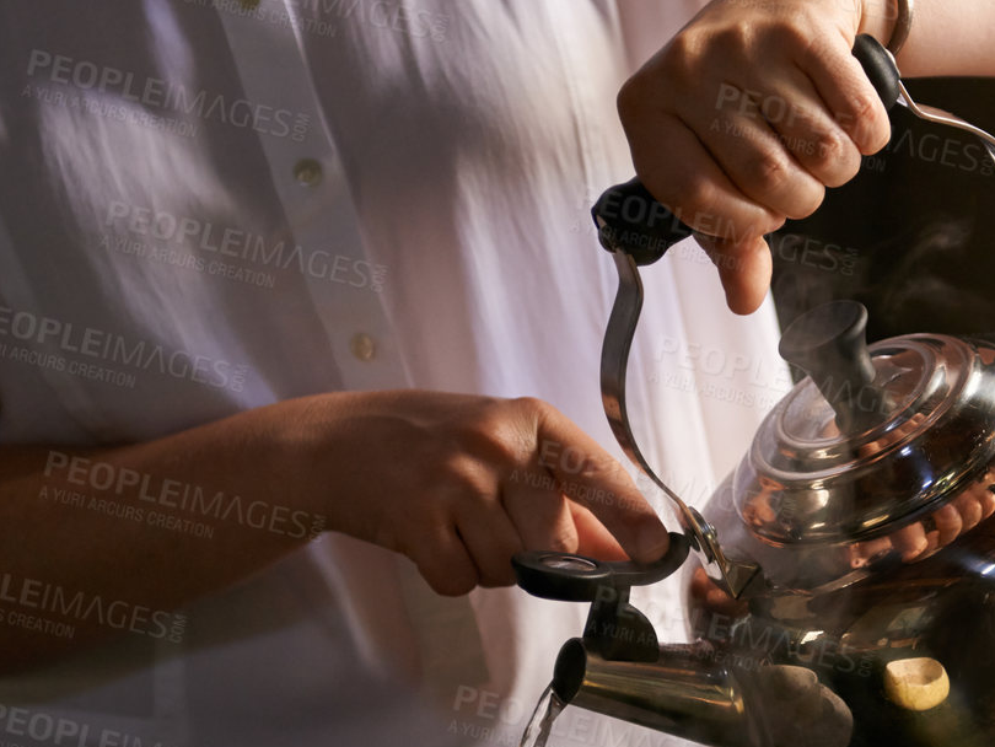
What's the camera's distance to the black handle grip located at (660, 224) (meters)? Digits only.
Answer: 1.0
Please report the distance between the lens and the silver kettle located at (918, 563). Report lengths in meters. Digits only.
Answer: 1.0
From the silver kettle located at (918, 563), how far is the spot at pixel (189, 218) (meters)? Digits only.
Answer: 0.4
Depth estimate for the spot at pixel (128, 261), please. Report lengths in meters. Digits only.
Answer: 1.2
